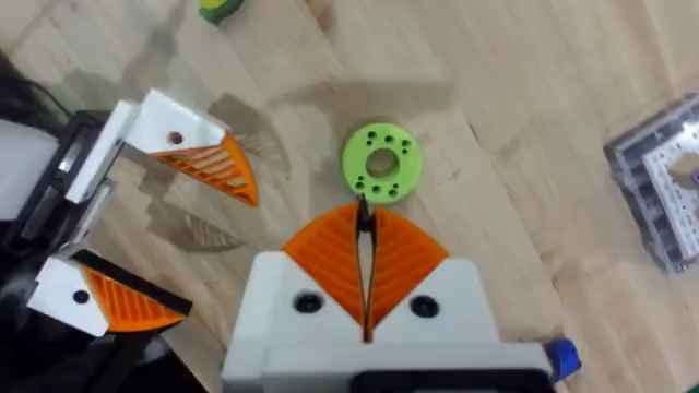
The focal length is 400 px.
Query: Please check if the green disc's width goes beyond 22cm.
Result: No
